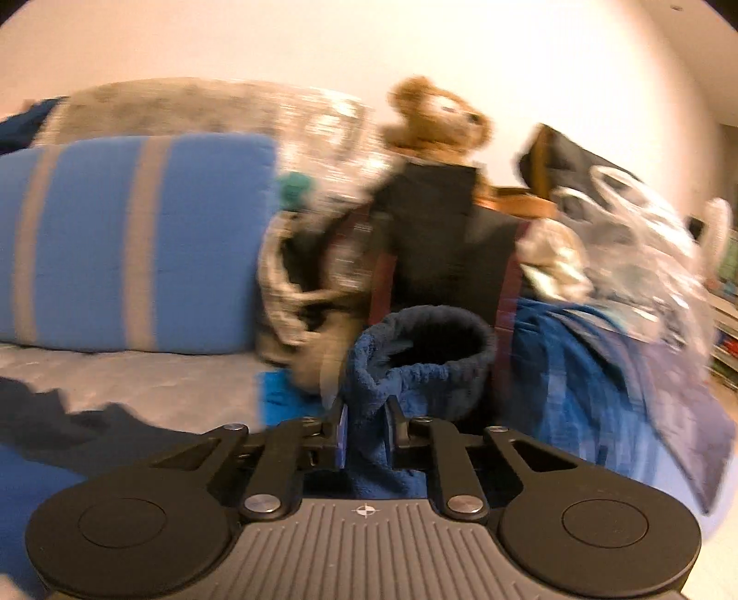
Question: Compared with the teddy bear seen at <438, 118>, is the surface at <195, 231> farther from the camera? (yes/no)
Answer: no

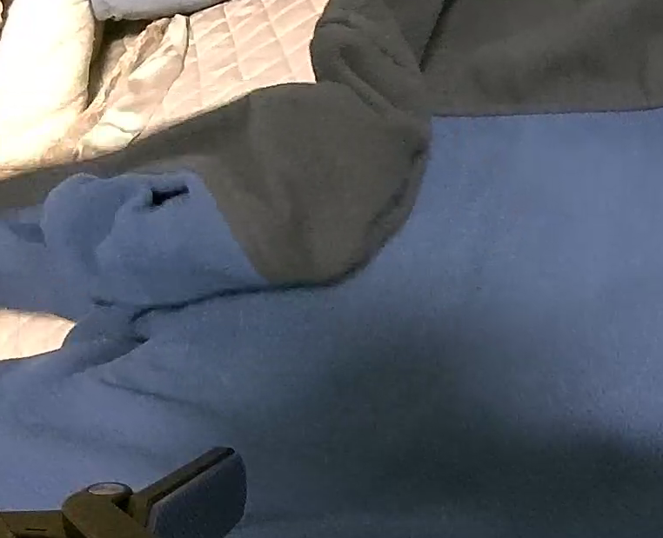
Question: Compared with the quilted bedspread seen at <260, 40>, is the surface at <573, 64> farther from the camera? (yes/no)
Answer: no

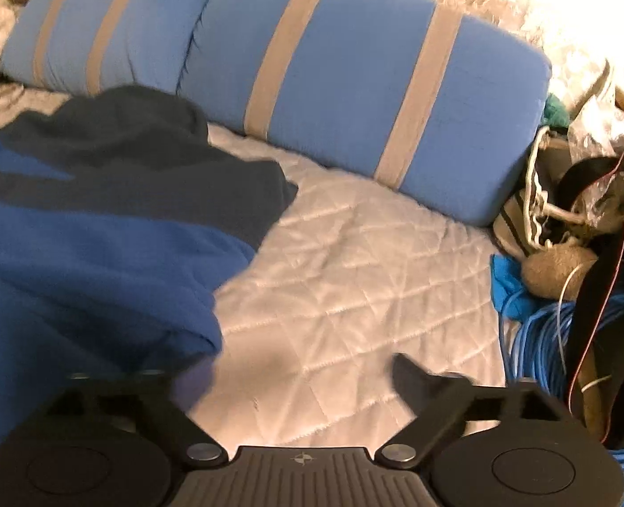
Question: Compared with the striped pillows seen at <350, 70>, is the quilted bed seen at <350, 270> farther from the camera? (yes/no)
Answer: no

